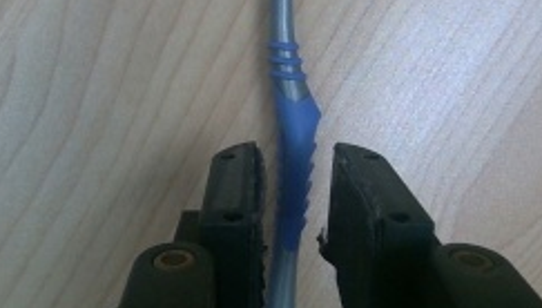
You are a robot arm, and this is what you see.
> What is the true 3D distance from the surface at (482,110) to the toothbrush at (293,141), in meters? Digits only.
0.06
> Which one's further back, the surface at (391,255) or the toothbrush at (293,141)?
toothbrush at (293,141)
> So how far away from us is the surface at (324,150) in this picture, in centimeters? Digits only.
13
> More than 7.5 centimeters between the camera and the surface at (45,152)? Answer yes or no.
Yes.
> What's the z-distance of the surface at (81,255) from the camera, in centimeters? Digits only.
12
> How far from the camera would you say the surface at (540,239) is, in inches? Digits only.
5
